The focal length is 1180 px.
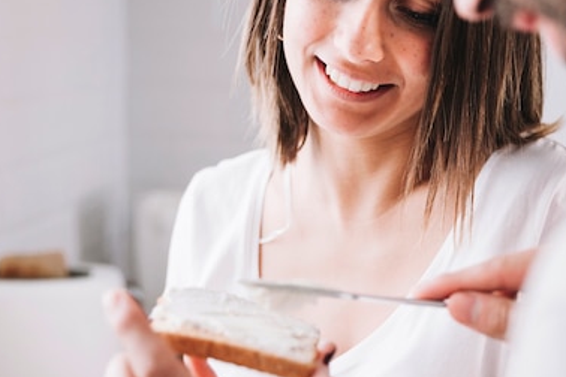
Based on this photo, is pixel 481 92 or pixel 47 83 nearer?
pixel 481 92

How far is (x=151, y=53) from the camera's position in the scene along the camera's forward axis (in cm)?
277

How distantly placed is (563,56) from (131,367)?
0.33 metres

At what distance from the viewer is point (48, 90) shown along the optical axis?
2428 mm

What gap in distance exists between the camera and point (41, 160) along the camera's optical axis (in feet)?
7.86

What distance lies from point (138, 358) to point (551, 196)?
75 cm

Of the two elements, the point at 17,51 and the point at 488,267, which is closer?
the point at 488,267

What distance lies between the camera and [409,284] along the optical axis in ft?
4.58

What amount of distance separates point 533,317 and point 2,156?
1859 mm

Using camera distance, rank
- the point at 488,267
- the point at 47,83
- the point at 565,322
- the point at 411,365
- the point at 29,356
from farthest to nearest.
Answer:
the point at 47,83
the point at 29,356
the point at 411,365
the point at 488,267
the point at 565,322

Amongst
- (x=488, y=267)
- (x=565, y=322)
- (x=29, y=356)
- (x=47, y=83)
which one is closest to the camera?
(x=565, y=322)

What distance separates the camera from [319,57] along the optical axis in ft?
4.34

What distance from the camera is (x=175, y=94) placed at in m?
2.76

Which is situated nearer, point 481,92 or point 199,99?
point 481,92

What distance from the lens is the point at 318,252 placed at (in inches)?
58.3

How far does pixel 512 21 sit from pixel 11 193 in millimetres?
1703

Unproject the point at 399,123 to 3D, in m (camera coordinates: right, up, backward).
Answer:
(0.14, 0.08, -1.42)

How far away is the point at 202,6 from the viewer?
271cm

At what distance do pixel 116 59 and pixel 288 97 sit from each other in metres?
1.31

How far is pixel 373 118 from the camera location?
4.34 feet

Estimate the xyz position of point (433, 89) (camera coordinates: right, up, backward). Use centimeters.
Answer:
(17, 11, -132)

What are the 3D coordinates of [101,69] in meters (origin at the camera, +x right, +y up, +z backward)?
(-0.41, 0.27, -2.69)

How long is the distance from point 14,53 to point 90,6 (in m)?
0.39
